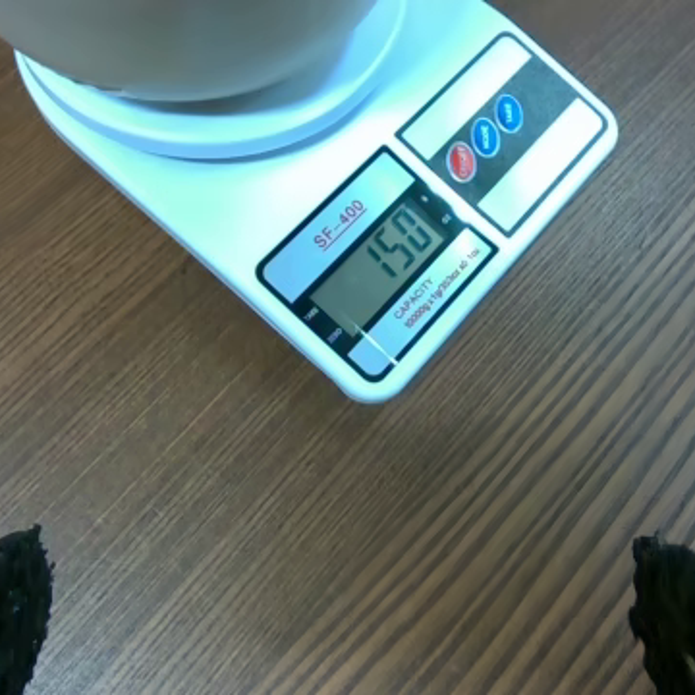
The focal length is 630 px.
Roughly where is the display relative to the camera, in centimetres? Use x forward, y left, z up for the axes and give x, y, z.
(21.6, -1.6, 3.7)
